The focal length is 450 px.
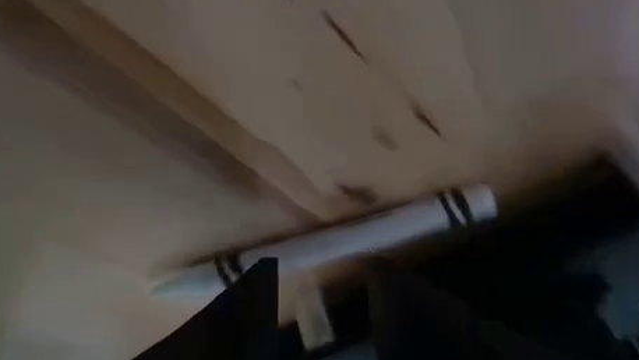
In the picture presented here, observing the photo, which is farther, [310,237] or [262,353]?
[310,237]

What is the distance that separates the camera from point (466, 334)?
6.8 centimetres

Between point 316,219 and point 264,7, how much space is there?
0.061 meters

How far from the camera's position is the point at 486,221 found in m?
0.139

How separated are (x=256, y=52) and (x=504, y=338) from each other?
56 mm

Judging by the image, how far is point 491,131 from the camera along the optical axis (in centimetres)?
10.3

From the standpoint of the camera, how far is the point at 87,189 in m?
0.083

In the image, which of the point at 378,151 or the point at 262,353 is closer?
the point at 262,353

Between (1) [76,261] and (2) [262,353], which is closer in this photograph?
(2) [262,353]

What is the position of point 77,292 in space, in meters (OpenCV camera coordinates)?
(-0.063, 0.029, 0.111)

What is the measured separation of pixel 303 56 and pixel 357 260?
0.081 meters

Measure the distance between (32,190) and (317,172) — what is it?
5.5 centimetres

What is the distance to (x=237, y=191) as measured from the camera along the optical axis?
0.096 m

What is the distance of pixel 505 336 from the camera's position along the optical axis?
68 mm

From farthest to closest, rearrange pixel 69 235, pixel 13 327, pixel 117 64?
pixel 13 327, pixel 69 235, pixel 117 64

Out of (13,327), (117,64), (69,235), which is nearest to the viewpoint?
(117,64)

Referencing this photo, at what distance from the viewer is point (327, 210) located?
11.1cm

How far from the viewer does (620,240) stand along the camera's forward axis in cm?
12.2

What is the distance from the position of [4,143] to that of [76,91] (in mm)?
16

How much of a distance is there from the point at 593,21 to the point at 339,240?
71mm

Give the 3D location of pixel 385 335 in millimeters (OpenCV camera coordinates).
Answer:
(14, 32, 94)

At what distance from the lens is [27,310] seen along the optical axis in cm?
11.2

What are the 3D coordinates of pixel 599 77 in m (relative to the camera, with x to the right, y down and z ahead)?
(0.057, -0.021, 0.098)
